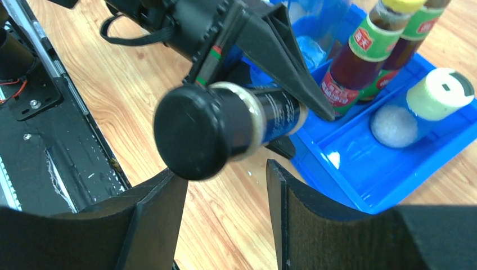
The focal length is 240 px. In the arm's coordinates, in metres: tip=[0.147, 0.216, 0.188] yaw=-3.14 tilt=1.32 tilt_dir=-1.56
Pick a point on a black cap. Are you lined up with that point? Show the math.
Black cap: pixel (194, 133)
Spot straight below the gripper: (226, 165)
Error right in the image ≈ -0.012 m
Error up in the image ≈ -0.004 m
Image right, in the arm's axes = (cos(yaw), sin(yaw)) = (cos(-3.14), sin(-3.14)) = (-1.000, -0.002)
Image up, in the arm's axes = (-sin(yaw), cos(yaw)) = (0.002, -1.000)
Move = error right * image right + error up * image up = -0.012 * (-1.000, -0.002) + (-0.004) * (0.002, -1.000) = (0.012, 0.004) m
Goal = tip + move = (0.147, 0.216) + (0.012, 0.004) = (0.159, 0.220) m
Distance to move = sqrt(0.012^2 + 0.004^2) = 0.013 m
Lined up (within 0.02 m)? 0.013 < 0.02, so yes
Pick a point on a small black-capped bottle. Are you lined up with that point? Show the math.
Small black-capped bottle: pixel (216, 122)
Spot straight below the gripper: (226, 165)
Error right in the image ≈ -0.002 m
Error up in the image ≈ -0.002 m
Image right, in the arm's axes = (cos(yaw), sin(yaw)) = (cos(-3.14), sin(-3.14)) = (-1.000, -0.002)
Image up, in the arm's axes = (-sin(yaw), cos(yaw)) = (0.002, -1.000)
Move = error right * image right + error up * image up = -0.002 * (-1.000, -0.002) + (-0.002) * (0.002, -1.000) = (0.002, 0.002) m
Goal = tip + move = (0.147, 0.216) + (0.002, 0.002) = (0.149, 0.218) m
Distance to move = sqrt(0.002^2 + 0.002^2) = 0.003 m
Lined up (within 0.02 m)? 0.003 < 0.02, so yes
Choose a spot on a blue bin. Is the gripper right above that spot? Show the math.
Blue bin: pixel (355, 170)
Spot straight below the gripper: (226, 165)
Error right in the image ≈ 0.165 m
Error up in the image ≈ 0.052 m (measured parallel to the ground, though from here the point appears below the landing spot)
Image right, in the arm's axes = (cos(yaw), sin(yaw)) = (cos(-3.14), sin(-3.14)) = (-1.000, -0.002)
Image up, in the arm's axes = (-sin(yaw), cos(yaw)) = (0.002, -1.000)
Move = error right * image right + error up * image up = 0.165 * (-1.000, -0.002) + 0.052 * (0.002, -1.000) = (-0.165, -0.052) m
Goal = tip + move = (0.147, 0.216) + (-0.165, -0.052) = (-0.018, 0.164) m
Distance to move = sqrt((-0.165)^2 + (-0.052)^2) = 0.173 m
Lined up (within 0.02 m)? 0.173 >= 0.02, so no
